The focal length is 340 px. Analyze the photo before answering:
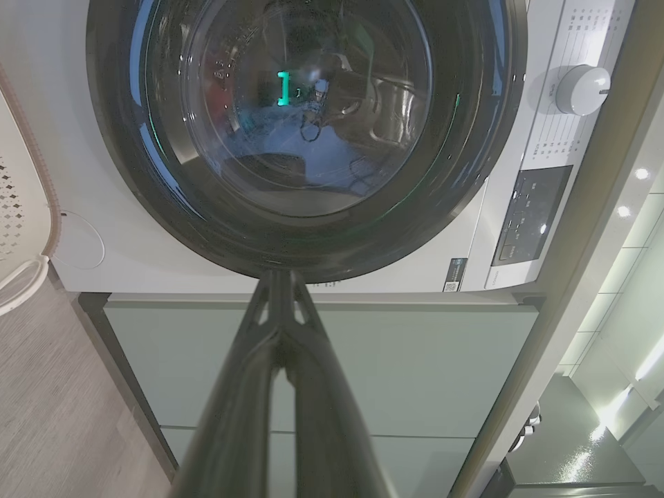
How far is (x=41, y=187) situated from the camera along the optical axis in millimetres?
386

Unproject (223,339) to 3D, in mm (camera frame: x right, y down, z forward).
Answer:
(-205, 171, 630)

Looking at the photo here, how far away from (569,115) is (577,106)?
22 mm

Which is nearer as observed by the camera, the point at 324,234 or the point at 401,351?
the point at 324,234

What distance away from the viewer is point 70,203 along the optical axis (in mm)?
470

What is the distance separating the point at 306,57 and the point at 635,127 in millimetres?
406

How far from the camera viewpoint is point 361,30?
1.255 feet

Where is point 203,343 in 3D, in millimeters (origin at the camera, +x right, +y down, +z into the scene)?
(-248, 183, 639)

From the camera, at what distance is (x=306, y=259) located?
0.487m

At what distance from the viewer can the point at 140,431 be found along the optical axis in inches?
35.31

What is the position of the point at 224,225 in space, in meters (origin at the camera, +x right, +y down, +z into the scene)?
(-0.148, -0.032, 0.456)

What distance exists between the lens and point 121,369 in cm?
71.8

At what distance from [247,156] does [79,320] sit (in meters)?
0.522

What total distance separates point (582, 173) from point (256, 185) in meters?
0.453

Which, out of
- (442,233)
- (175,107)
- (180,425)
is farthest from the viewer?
(180,425)

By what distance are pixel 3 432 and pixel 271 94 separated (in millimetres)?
656

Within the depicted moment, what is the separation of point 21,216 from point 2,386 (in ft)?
0.949

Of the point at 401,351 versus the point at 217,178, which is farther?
the point at 401,351

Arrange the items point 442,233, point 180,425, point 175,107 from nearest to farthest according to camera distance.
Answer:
point 175,107, point 442,233, point 180,425

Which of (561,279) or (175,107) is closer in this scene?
(175,107)

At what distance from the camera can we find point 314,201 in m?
0.482

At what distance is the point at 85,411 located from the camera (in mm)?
664

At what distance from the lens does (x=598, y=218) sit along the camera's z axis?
0.499 metres
